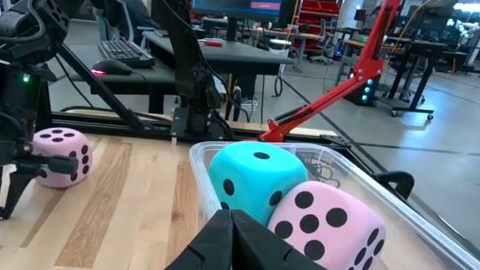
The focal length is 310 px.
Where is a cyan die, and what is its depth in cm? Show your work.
Pixel: (256, 171)
Endpoints: (222, 149), (279, 200)
Size in pixels = √((279 - 222)² + (200 - 149)²) = 76 px
Physical size ≈ 7.8 cm
Distance from the camera = focal length × physical size / size in pixels = 310 × 7.8 / 76 = 31.8 cm
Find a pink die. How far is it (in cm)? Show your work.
Pixel: (324, 221)
Endpoints: (284, 198), (378, 256)
Size in pixels = √((378 - 284)² + (256 - 198)²) = 110 px
Physical size ≈ 9.7 cm
Distance from the camera = focal length × physical size / size in pixels = 310 × 9.7 / 110 = 27.3 cm
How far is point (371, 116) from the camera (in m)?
4.118
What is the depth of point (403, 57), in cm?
382.1
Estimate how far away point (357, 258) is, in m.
0.251
